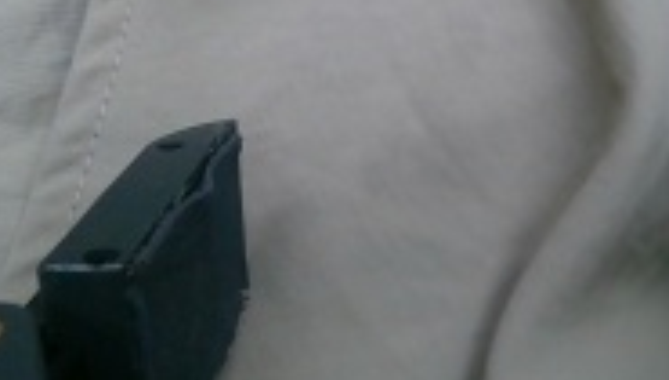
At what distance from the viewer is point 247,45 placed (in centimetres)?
11.1

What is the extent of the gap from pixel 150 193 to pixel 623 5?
0.07 meters

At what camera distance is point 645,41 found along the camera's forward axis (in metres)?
0.11

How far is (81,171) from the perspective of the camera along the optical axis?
10.1cm

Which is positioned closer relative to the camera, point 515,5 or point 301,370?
point 301,370

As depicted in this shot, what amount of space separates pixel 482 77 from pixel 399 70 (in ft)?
0.04

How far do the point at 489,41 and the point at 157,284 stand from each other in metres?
0.06

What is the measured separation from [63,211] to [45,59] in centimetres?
2.4

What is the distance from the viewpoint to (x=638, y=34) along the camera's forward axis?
0.353 ft

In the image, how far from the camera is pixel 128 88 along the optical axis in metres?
0.11

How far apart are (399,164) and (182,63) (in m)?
0.03

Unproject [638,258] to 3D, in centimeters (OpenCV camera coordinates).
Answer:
(3.7, 0.8, 9.3)

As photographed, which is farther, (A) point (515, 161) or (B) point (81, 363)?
(A) point (515, 161)

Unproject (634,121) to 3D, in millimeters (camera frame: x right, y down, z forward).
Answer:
(40, -9, 100)

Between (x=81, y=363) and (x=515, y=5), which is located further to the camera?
(x=515, y=5)

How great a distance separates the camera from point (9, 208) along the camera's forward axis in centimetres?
10.0

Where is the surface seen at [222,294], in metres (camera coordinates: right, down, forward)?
(-0.012, 0.011, 0.089)

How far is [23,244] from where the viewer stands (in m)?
0.10

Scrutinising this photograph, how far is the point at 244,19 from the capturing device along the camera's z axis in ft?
0.38

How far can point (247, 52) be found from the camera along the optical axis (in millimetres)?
110

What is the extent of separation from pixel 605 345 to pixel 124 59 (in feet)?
0.24
